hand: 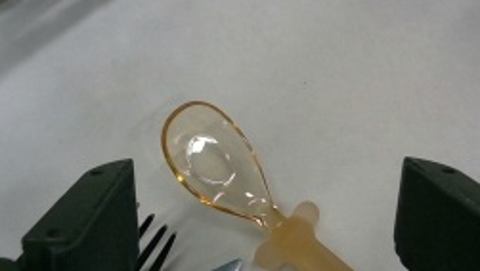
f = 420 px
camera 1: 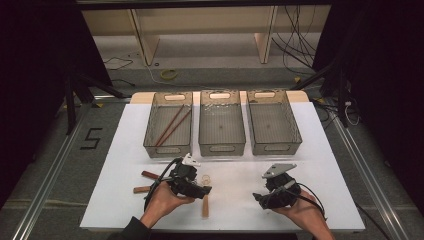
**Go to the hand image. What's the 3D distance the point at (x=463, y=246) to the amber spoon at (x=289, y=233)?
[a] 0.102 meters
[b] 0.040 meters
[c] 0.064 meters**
[c] 0.064 meters

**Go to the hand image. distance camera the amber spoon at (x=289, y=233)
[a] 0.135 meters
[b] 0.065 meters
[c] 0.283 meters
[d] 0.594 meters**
[a] 0.135 meters

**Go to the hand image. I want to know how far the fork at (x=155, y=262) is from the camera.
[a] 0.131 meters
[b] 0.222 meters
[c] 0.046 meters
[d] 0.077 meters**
[a] 0.131 meters

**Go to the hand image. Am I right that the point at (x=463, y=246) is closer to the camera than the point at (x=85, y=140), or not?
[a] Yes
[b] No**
[a] Yes

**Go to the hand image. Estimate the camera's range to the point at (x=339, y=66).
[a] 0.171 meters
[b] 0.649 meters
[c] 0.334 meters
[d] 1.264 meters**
[a] 0.171 meters

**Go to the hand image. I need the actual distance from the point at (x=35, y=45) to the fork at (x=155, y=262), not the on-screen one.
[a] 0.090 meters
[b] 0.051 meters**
[a] 0.090 meters

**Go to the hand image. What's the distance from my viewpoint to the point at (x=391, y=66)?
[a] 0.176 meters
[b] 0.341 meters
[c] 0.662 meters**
[a] 0.176 meters

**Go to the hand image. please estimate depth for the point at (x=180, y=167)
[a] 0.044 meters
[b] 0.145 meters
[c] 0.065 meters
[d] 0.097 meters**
[b] 0.145 meters

